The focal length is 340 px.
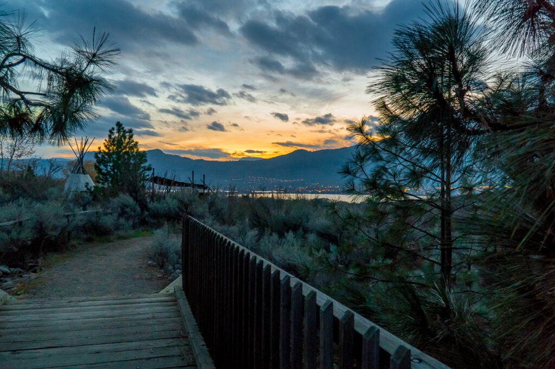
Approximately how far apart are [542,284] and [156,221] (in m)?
14.3

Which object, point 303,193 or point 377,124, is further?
point 303,193

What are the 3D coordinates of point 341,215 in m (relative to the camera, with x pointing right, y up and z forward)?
(0.99, -0.48, 5.21)

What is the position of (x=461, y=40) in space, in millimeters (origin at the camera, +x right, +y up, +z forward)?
(1444, 1133, 2631)

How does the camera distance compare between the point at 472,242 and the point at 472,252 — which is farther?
the point at 472,252

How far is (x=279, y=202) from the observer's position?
1348 centimetres

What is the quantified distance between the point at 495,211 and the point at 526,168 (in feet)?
1.06

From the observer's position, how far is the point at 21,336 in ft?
11.5

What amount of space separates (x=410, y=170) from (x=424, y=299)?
1386 mm

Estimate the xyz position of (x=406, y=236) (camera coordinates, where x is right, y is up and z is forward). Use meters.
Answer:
(1.43, -0.58, 3.73)

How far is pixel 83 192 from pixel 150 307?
16748 millimetres

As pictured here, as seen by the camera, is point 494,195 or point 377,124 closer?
point 494,195

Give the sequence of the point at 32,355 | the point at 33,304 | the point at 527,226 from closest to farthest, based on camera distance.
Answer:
1. the point at 527,226
2. the point at 32,355
3. the point at 33,304

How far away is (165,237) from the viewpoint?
8.70 metres

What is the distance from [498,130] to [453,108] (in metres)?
0.58

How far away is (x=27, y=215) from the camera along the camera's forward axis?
28.0 ft

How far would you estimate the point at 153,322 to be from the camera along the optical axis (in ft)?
13.3

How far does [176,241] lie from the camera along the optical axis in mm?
8945

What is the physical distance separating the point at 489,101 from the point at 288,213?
949cm

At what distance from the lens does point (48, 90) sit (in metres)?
6.87

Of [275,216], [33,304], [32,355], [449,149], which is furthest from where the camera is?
[275,216]

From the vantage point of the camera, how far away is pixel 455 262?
3.25 metres

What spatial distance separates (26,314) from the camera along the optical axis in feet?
13.7
